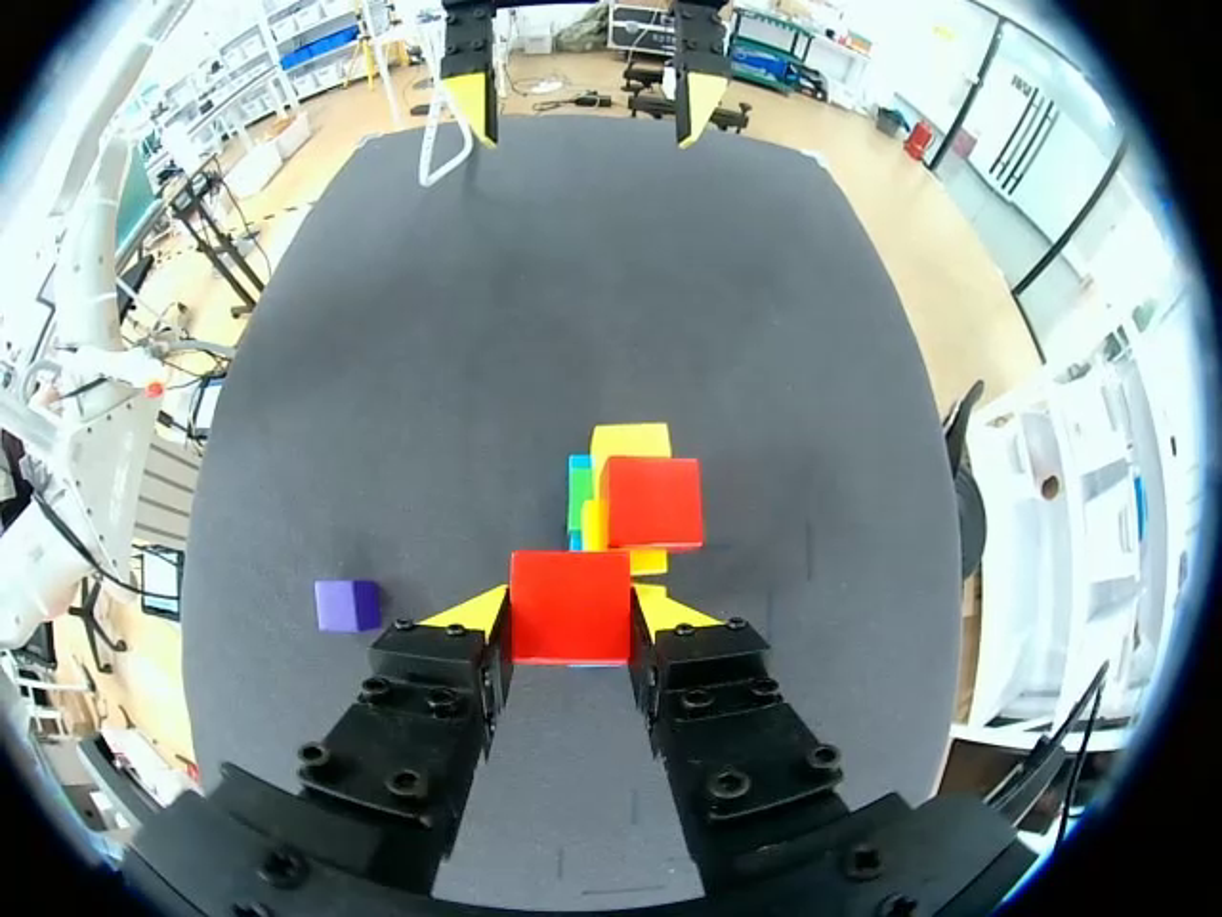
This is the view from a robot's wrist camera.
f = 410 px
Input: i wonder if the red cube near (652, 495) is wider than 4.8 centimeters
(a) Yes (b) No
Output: (b) No
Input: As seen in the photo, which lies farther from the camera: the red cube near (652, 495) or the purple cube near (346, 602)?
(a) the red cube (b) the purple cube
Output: (b) the purple cube
